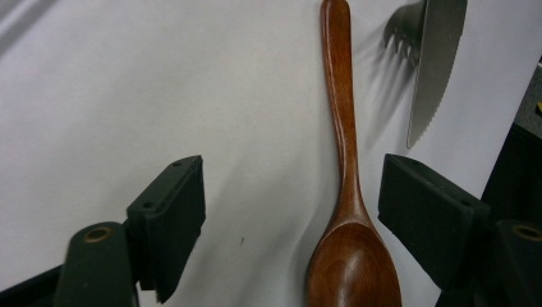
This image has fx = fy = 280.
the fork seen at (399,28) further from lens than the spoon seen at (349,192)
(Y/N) Y
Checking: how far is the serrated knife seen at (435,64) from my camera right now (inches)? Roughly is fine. Close to 5 in.
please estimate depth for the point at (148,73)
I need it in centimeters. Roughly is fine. Somewhere near 14 cm.
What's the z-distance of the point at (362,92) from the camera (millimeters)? It's about 147 mm away.
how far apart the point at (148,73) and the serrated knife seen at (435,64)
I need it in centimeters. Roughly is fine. roughly 14 cm
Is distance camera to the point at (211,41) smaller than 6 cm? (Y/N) N
